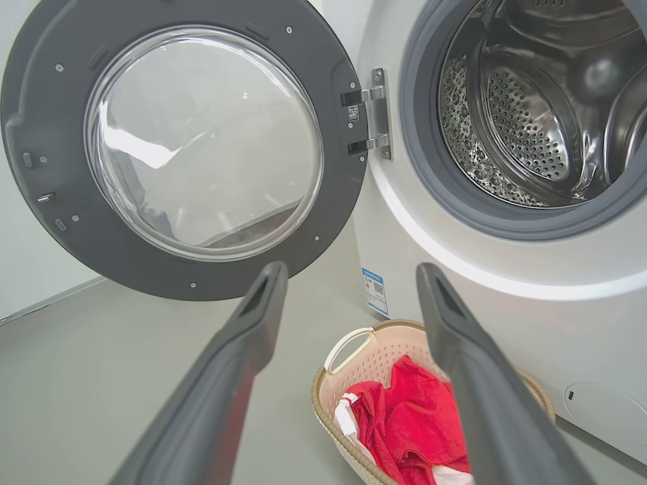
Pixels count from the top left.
(1) Which is further off, the surface at (482,240) or the surface at (40,257)?
Solution: The surface at (40,257)
(2) At what distance from the camera does the washing machine door located at (176,155) appear?
Solution: Approximately 415 millimetres
(3) How far does the red clothes located at (407,418) lie from the point of view of this shot?
Solution: Approximately 468 millimetres
(4) How far off is the surface at (387,94) from the red clothes located at (407,418)?
Solution: Approximately 475 millimetres
